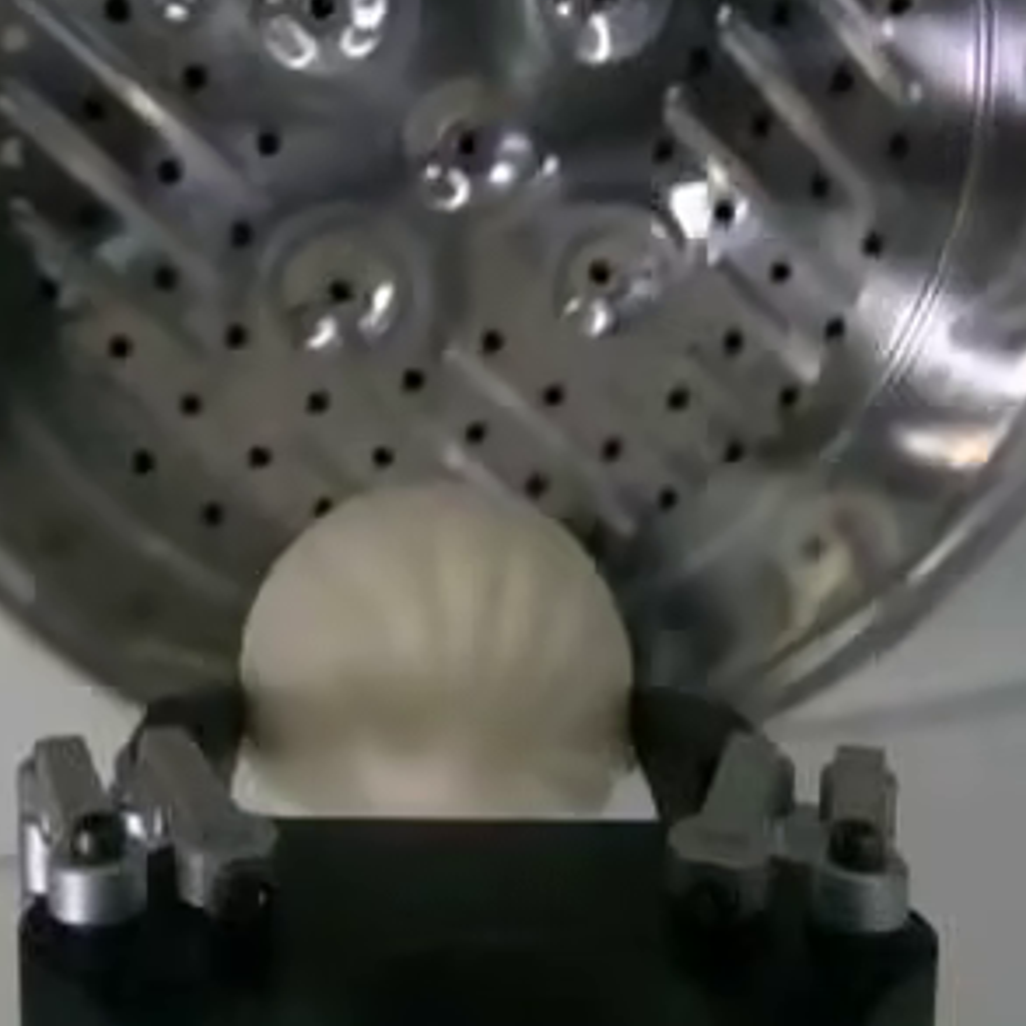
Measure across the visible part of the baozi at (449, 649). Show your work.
Physical span ≈ 8.0 cm
Edges: (239, 649), (632, 649)
Span in the image = 632 - 239 = 393 px
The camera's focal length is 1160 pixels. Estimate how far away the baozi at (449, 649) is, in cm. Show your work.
Distance = focal length × physical span / span in the image = 1160 × 8.0 / 393 = 23.6 cm
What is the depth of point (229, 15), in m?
0.291
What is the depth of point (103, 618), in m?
0.271
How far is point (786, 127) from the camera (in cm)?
30.5
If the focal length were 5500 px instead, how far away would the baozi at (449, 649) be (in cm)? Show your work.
Distance = focal length × physical span / span in the image = 5500 × 8.0 / 393 = 112.0 cm
